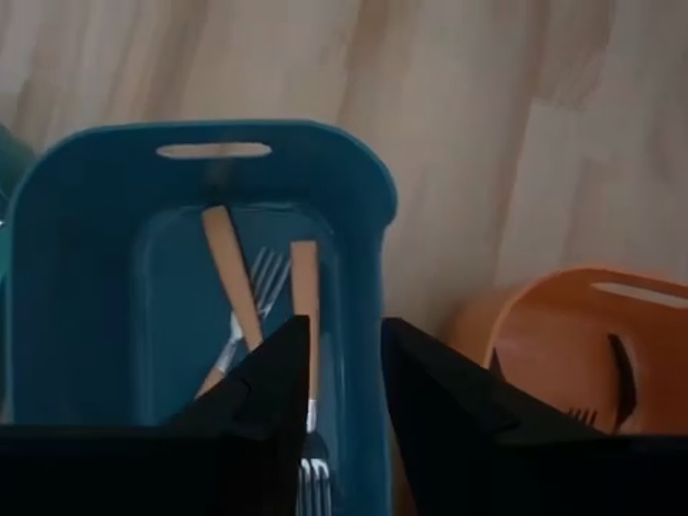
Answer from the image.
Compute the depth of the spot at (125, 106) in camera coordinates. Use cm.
33.2
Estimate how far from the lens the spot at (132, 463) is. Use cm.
3.3
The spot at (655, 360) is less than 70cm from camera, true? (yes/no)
yes
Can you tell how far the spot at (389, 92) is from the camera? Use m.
0.351
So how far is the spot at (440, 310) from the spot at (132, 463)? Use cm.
32.5
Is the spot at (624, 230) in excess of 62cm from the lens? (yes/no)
no
